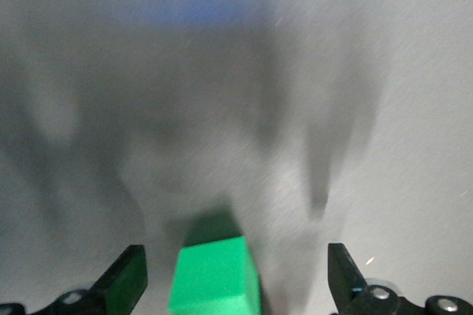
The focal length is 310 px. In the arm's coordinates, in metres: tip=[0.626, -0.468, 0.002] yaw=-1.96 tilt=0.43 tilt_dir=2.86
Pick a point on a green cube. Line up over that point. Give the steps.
Green cube: at (215, 299)
Going straight down, the gripper lands at: (237, 264)
Error right in the image ≈ -0.009 m
Error up in the image ≈ 0.016 m (measured parallel to the ground, though from here the point appears below the landing spot)
Image right, in the arm's axes = (cos(yaw), sin(yaw)) = (cos(-1.96), sin(-1.96)) = (-0.379, -0.925)
Image up, in the arm's axes = (-sin(yaw), cos(yaw)) = (0.925, -0.379)
Move = error right × image right + error up × image up = -0.009 × (-0.379, -0.925) + 0.016 × (0.925, -0.379) = (0.018, 0.002) m
New position = tip + move = (0.626, -0.468) + (0.018, 0.002) = (0.644, -0.466) m
Length of the move = √(0.018² + 0.002²) = 0.018 m
Lined up to begin with (within 0.02 m)? 0.018 < 0.02, so yes
